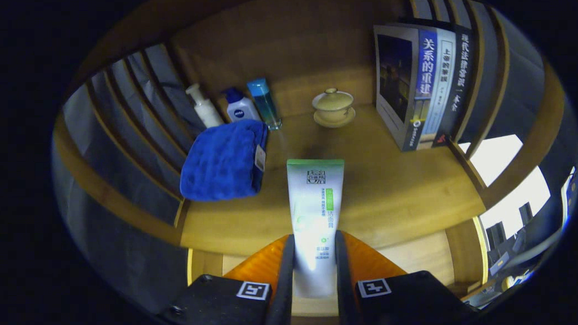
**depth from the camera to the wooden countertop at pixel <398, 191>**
Approximately 24.1 cm.

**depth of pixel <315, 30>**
Approximately 27.7 cm.

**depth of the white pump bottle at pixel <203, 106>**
Approximately 39.1 cm.

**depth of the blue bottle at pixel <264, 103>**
Approximately 37.9 cm.

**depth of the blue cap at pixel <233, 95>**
Approximately 37.4 cm.

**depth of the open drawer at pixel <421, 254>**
Approximately 24.5 cm.

